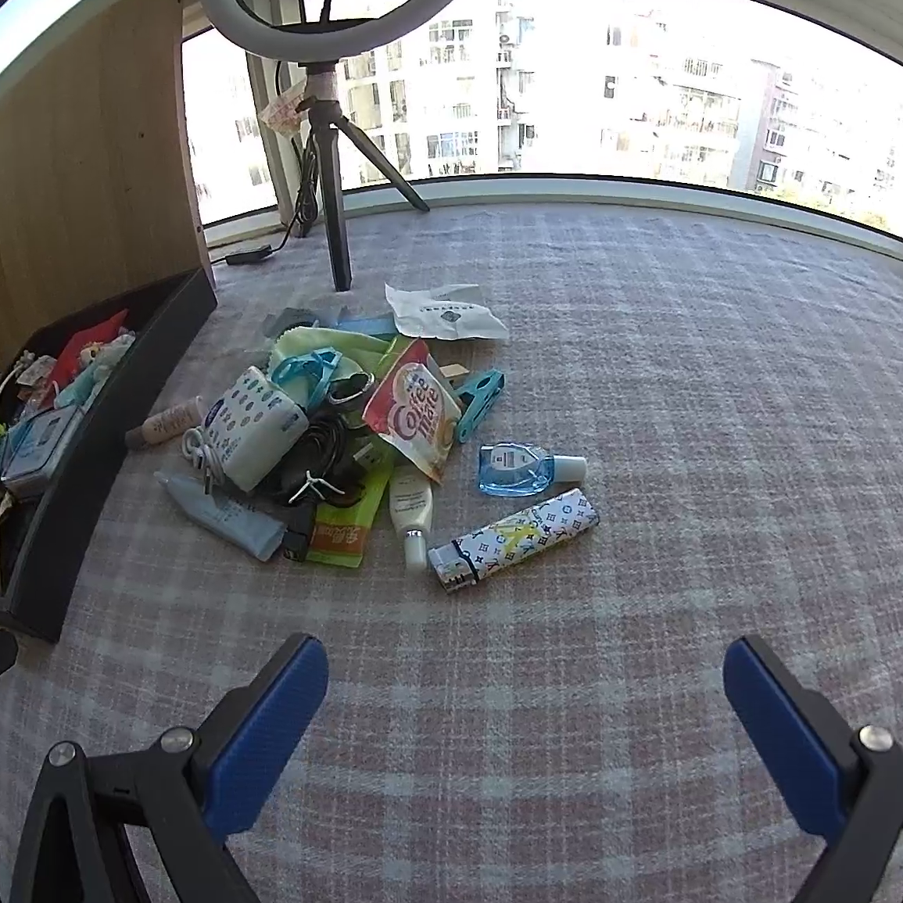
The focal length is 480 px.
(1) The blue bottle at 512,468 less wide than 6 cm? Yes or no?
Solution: Yes
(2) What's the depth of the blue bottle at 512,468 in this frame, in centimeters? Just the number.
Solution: 24.3
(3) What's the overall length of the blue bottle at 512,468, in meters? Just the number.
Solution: 0.055
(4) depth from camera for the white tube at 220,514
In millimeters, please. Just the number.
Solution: 230
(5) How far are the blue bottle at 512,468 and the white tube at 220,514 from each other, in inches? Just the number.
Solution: 6.5
